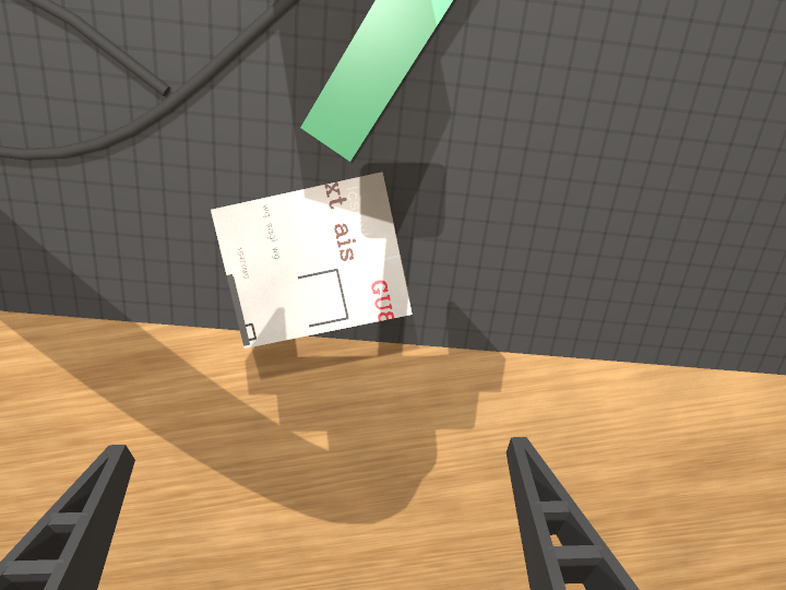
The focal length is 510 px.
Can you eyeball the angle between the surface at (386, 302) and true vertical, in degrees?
73 degrees.
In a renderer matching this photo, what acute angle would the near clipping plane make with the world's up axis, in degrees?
67 degrees.
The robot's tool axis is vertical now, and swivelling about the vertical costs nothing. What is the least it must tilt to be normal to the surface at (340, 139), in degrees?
0 degrees.
